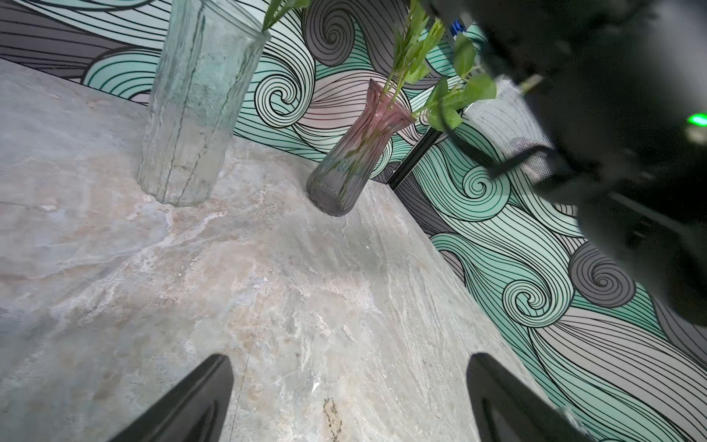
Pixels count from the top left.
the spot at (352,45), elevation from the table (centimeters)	23.9
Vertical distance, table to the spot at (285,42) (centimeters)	17.5
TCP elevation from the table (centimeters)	16.5
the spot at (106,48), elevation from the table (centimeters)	4.7
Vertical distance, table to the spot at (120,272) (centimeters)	0.0
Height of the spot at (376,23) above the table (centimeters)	29.6
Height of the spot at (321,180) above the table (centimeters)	4.2
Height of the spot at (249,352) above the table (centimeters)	0.0
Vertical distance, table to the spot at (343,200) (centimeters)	3.9
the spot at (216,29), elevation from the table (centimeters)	18.7
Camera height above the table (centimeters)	24.4
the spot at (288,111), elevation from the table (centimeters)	6.9
